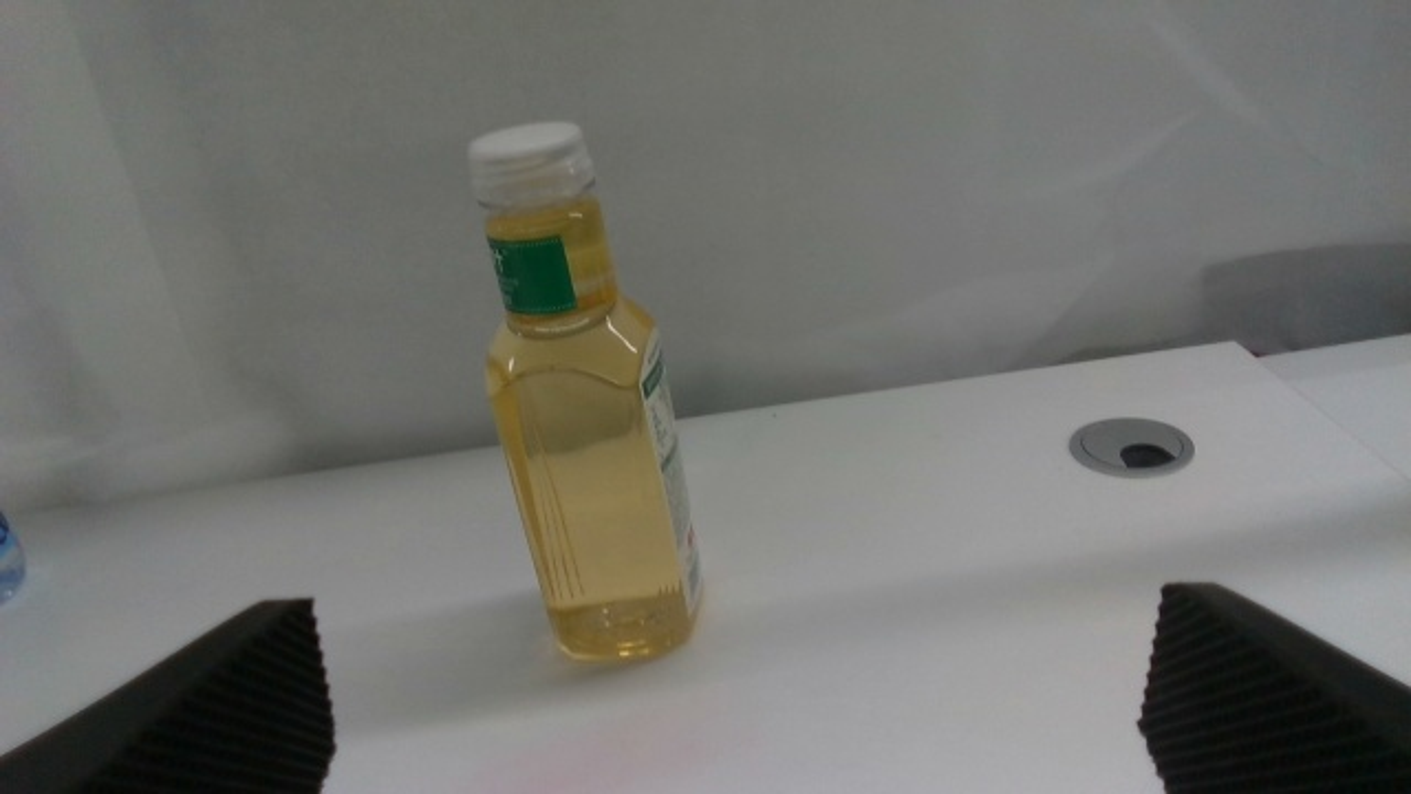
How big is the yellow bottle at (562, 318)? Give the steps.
Physical span ≈ 20.6 cm
Edge pixels: (517, 126), (642, 658)
Span in pixels = √((642 − 517)² + (658 − 126)²) = 546 px
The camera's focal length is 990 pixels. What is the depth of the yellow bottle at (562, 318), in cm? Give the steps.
Depth = focal length × physical span ÷ span in pixels = 990 × 20.6 ÷ 546 = 37.4 cm
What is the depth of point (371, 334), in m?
0.568
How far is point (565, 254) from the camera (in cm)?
31.9
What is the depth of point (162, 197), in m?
0.523
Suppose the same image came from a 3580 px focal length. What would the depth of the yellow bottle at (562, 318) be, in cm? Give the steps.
Depth = focal length × physical span ÷ span in pixels = 3580 × 20.6 ÷ 546 = 135.1 cm
